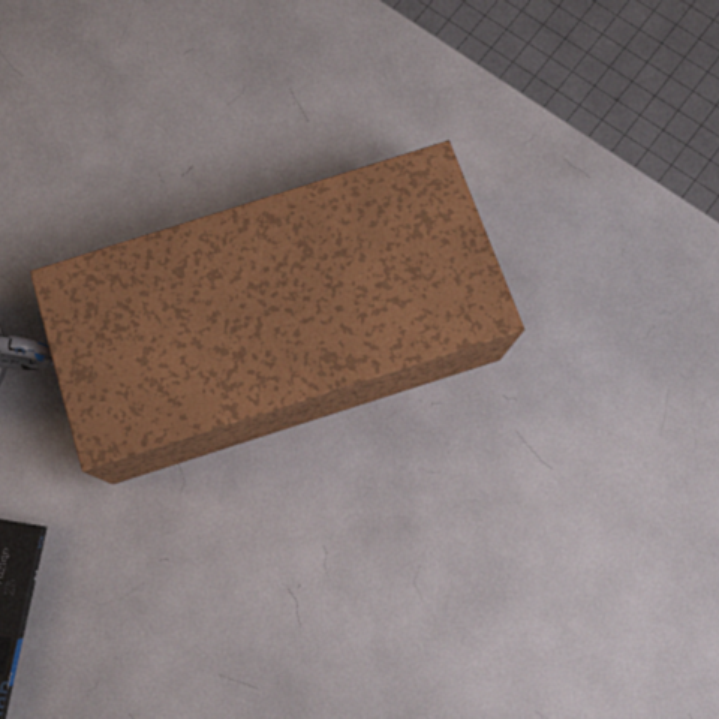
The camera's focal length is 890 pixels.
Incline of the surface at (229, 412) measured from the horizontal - 1 degree
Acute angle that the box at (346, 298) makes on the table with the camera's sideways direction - 19 degrees
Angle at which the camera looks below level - 76 degrees
